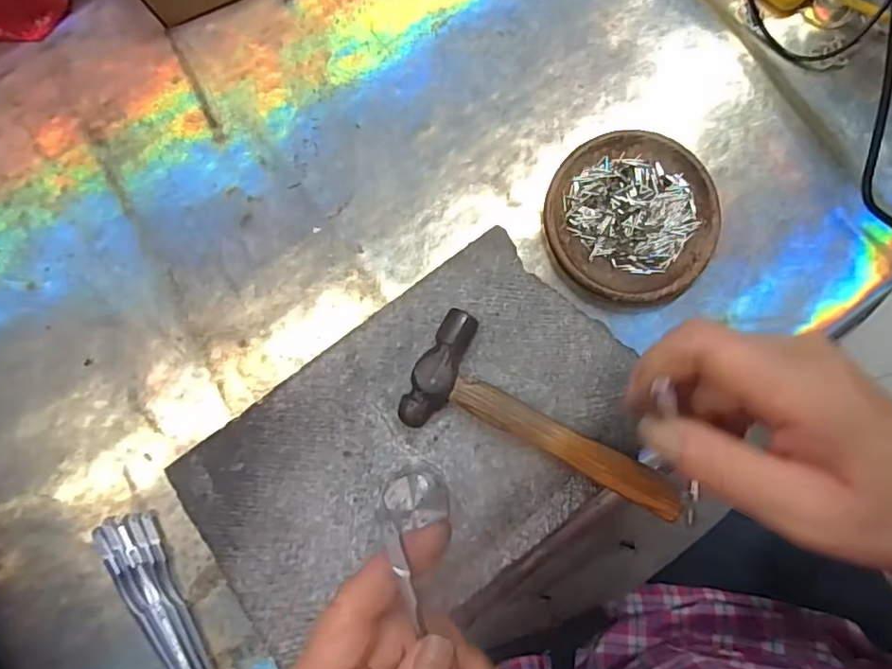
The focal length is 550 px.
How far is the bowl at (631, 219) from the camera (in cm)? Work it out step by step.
Edge pixels: (542, 219), (721, 219)
True size ≈ 12.1 cm
Size in pixels = 721 - 542 = 179 px
Depth = focal length × true size / size in pixels = 550 × 12.1 / 179 = 37.2 cm
